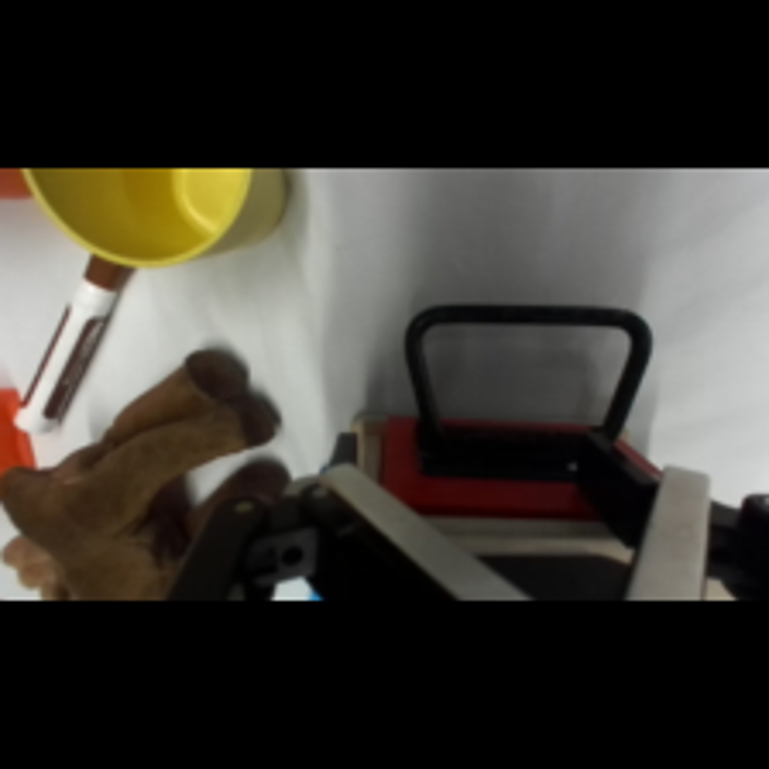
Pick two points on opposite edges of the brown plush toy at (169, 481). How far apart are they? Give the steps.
Real span ≈ 17.3 cm
Edges: (23, 576), (277, 413)
Span in pixels = √((277 − 23)² + (576 − 413)²) = 302 px
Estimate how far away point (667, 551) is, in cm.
8.3
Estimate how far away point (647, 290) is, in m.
0.21
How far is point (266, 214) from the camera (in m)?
0.18
